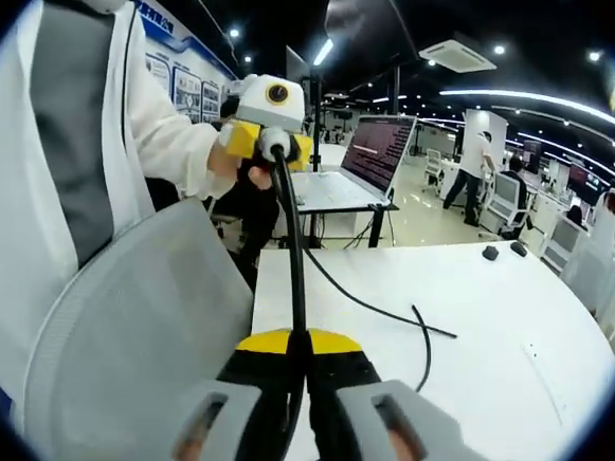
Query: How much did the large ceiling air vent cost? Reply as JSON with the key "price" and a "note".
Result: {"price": null, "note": "The photo can't show what it cost."}
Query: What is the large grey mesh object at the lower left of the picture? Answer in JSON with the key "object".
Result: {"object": "chair back"}
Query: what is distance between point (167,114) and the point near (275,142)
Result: 31.2 cm
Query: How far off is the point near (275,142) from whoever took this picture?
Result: 13.3 cm
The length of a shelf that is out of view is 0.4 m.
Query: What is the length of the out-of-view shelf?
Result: 0.4 m
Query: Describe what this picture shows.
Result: A wide-angle view from a gripper in a busy office, with a white table, a person holding a white and yellow device, and other people among desks in the background.
